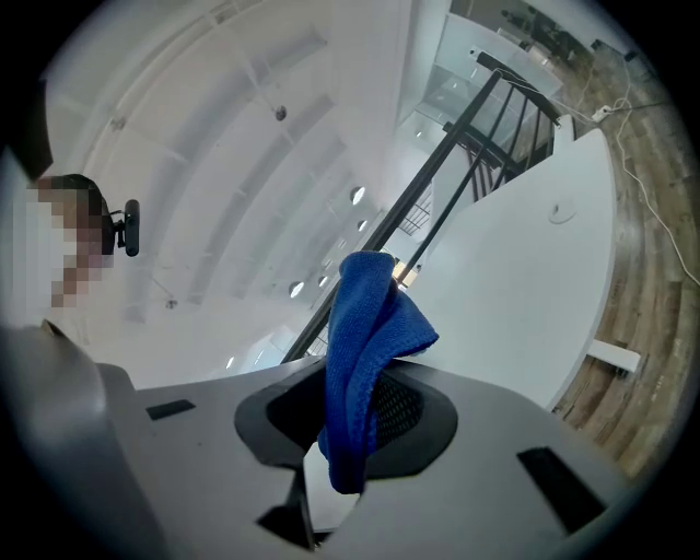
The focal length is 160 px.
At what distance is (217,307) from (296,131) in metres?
4.656

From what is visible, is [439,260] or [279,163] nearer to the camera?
[439,260]

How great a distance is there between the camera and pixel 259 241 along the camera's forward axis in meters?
3.974

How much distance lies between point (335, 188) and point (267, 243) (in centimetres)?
283.0

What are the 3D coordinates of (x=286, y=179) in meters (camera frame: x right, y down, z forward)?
(-1.525, -2.358, 3.487)

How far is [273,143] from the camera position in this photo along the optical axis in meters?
2.609

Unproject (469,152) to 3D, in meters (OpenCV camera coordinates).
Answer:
(2.087, -2.185, 2.080)

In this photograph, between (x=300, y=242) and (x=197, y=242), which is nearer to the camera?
(x=197, y=242)

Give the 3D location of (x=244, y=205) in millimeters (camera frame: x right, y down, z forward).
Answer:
(-2249, -1564, 3025)

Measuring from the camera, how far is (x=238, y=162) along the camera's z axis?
2306 mm

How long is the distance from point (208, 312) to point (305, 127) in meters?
4.921

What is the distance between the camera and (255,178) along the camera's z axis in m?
2.838

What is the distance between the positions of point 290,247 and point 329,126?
371.6 cm

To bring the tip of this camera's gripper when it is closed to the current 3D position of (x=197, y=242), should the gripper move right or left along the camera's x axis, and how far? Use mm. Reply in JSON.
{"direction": "left", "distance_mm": 2925}

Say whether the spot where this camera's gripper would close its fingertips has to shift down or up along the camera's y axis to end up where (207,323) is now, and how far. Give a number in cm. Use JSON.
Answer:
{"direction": "down", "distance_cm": 103.4}

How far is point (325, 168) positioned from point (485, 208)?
4.934m

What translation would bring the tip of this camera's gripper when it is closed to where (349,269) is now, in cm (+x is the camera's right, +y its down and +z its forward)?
(0.7, -5.9, 0.1)

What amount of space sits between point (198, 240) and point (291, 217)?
2509 mm

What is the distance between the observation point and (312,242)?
6.024 m

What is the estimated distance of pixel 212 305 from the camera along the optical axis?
11.565ft

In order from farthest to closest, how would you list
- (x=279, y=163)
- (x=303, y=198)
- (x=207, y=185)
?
(x=303, y=198)
(x=279, y=163)
(x=207, y=185)

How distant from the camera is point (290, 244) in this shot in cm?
512.2

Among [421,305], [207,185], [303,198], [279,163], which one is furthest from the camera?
[303,198]

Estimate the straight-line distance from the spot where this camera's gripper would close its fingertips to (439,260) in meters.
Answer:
0.578

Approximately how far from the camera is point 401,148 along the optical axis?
339.2 centimetres

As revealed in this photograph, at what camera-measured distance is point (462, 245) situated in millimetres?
456

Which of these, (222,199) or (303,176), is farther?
(303,176)
